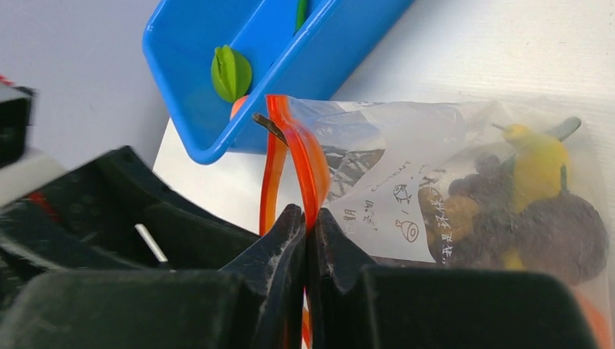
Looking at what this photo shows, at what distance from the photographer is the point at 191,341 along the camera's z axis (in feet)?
0.11

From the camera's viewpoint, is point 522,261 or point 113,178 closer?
point 113,178

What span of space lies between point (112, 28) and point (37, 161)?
510 mm

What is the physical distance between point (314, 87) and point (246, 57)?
215 mm

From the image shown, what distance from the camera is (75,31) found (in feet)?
1.87

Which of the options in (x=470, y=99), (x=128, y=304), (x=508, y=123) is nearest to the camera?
(x=128, y=304)

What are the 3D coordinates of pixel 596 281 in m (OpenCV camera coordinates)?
(0.218, 0.081, 0.258)

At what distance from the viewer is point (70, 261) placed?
0.16 metres

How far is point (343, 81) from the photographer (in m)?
0.44

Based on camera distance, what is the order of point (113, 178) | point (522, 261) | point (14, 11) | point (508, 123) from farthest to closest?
point (14, 11) → point (508, 123) → point (522, 261) → point (113, 178)

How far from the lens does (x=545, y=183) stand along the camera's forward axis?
0.960ft

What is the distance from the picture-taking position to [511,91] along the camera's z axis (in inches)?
12.95

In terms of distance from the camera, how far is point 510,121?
0.32m

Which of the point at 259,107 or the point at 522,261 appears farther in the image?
the point at 259,107

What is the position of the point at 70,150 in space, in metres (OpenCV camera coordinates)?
(-0.422, -0.043, 0.622)

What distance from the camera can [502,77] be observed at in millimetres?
336

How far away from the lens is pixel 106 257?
0.17m

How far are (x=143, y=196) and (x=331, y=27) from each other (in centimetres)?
24.4

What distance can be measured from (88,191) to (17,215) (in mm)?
46

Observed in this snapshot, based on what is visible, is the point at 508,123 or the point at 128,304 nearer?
the point at 128,304

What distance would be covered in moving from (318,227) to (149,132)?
0.68 m

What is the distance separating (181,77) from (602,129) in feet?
1.63

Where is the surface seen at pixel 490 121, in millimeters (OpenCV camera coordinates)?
(176, -50, 328)
